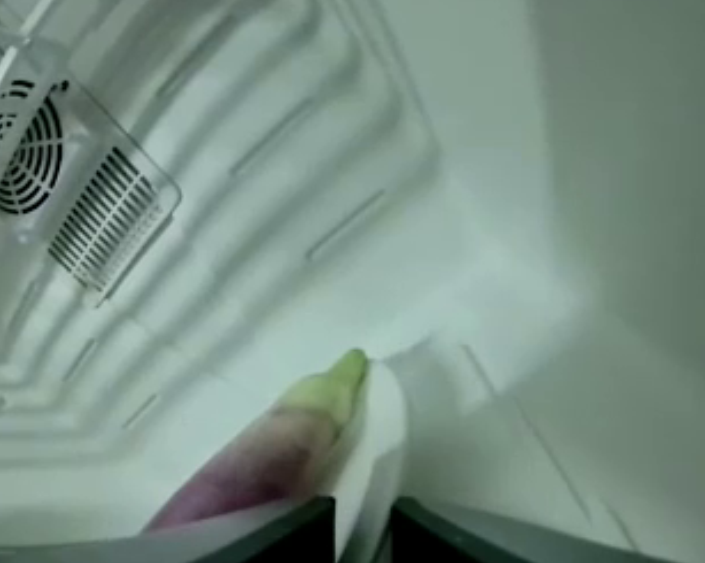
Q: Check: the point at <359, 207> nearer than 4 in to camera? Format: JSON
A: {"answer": false}
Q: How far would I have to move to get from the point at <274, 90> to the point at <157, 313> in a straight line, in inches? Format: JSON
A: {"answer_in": 5.9}
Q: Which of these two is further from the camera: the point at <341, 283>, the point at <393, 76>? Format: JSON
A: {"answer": "point at <341, 283>"}
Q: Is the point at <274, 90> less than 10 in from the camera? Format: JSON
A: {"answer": true}
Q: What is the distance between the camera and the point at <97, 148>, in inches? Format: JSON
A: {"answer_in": 6.7}
